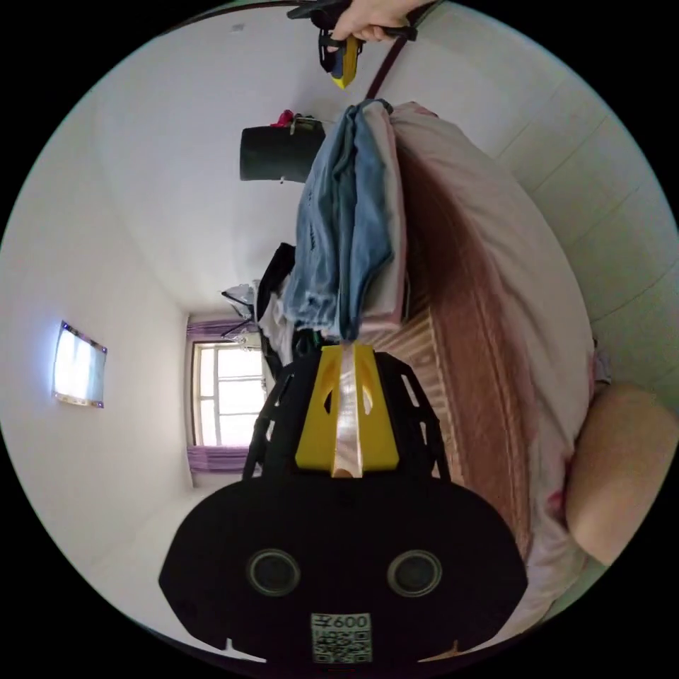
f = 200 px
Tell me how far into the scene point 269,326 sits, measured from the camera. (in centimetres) 80.3
